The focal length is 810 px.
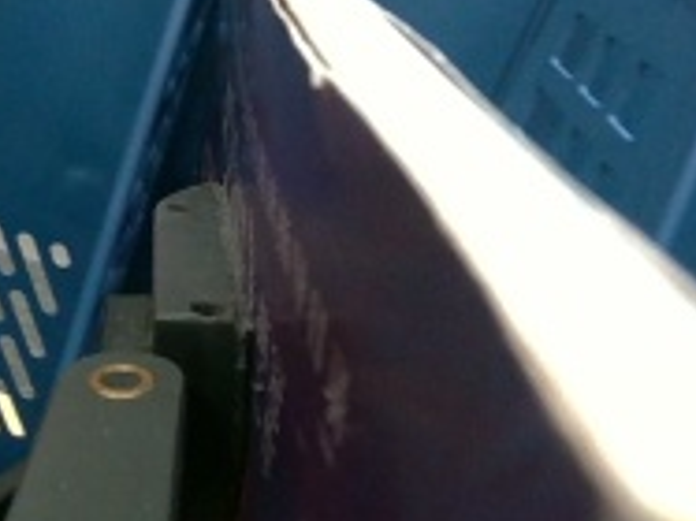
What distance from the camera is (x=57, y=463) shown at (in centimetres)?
6.5

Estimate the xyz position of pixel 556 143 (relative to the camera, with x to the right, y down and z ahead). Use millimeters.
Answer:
(43, -26, 185)

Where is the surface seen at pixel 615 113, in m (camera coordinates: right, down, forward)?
(0.050, -0.028, 0.165)

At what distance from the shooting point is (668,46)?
0.15m

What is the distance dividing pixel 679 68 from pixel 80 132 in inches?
5.77

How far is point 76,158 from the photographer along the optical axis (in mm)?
221

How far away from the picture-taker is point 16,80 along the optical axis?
0.21 m

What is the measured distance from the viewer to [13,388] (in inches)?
10.39

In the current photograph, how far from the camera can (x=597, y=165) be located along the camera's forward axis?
165 millimetres

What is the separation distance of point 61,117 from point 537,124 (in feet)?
0.40

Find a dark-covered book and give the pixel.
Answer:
(400,370)

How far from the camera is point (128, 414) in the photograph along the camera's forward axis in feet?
0.23

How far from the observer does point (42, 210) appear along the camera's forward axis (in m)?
0.23
